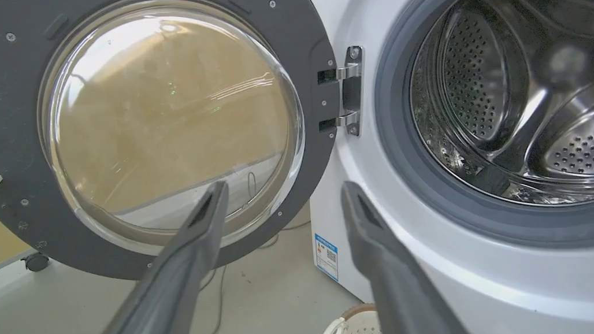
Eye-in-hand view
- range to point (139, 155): 0.319 m
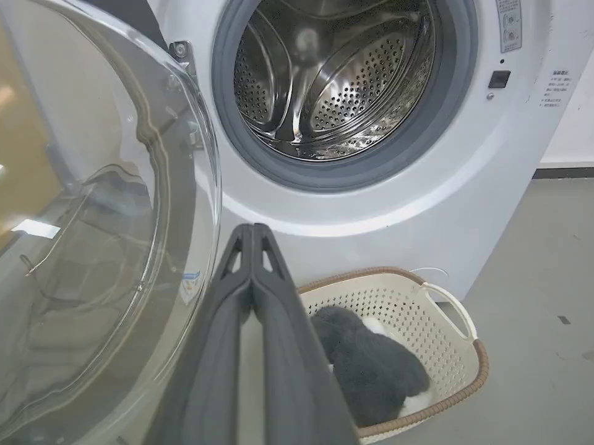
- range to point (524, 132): 0.453 m
